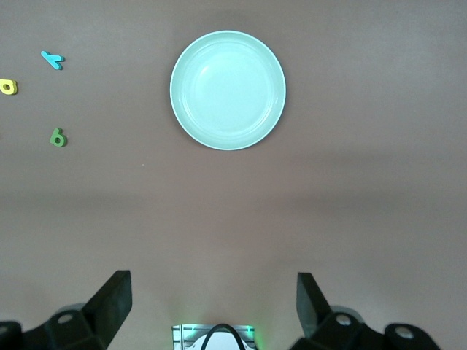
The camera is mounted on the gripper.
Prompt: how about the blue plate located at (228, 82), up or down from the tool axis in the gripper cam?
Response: up

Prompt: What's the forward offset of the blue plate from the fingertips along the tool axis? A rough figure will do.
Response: approximately 36 cm

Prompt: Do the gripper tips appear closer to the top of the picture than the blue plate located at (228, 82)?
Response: no

